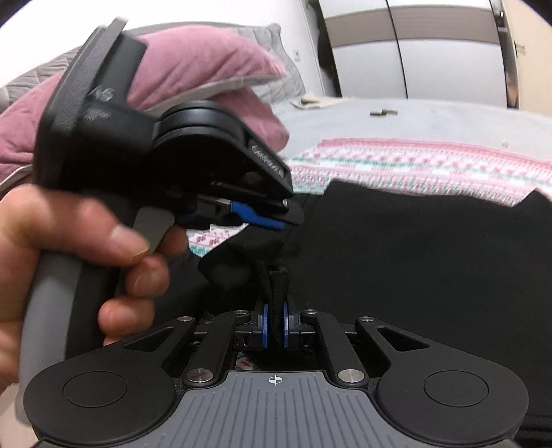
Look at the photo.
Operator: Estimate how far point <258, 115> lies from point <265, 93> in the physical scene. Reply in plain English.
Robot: 95.9 cm or so.
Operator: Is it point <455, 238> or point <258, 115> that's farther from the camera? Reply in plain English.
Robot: Point <258, 115> is further.
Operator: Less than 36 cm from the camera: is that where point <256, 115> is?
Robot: No.
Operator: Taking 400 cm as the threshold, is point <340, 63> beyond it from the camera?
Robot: No.
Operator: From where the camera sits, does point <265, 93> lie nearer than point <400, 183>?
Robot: No.
